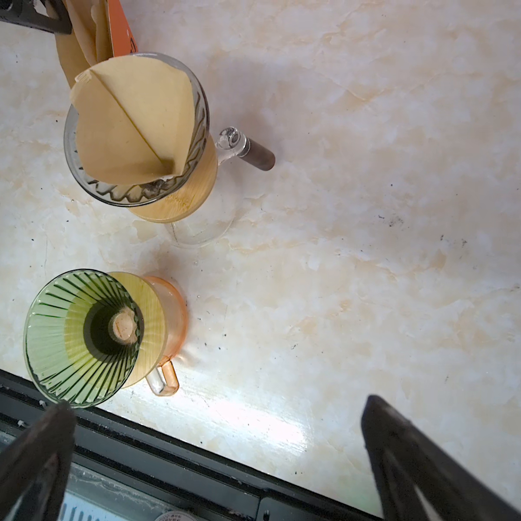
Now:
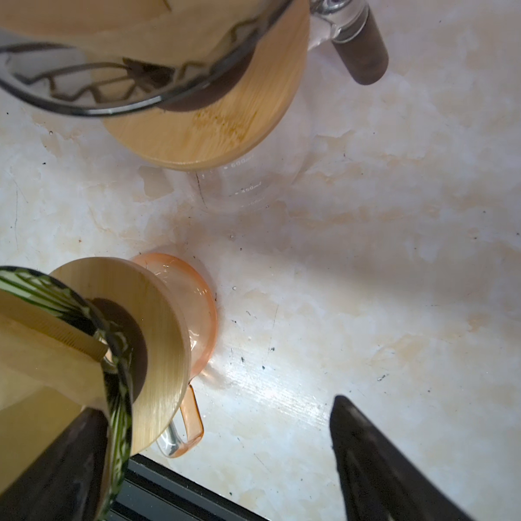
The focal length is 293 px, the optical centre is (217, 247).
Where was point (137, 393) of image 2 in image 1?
[138, 345]
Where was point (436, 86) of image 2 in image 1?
[309, 168]
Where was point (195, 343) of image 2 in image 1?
[172, 334]
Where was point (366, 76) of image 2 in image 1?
[263, 167]
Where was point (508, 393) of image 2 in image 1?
[367, 348]
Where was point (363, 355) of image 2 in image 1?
[281, 333]
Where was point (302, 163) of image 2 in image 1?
[237, 214]
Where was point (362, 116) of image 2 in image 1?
[270, 186]
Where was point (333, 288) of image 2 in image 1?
[260, 291]
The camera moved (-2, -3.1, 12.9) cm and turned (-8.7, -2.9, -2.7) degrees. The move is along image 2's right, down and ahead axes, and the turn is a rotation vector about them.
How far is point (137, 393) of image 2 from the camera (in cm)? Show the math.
In image 1: (138, 345)
Lens distortion: small, but non-square pixels can throw off triangulation
Depth by eye ≈ 15.0 cm
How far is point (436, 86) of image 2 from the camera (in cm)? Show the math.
In image 1: (309, 168)
Lens distortion: small, but non-square pixels can throw off triangulation
Depth by eye ≈ 21.3 cm
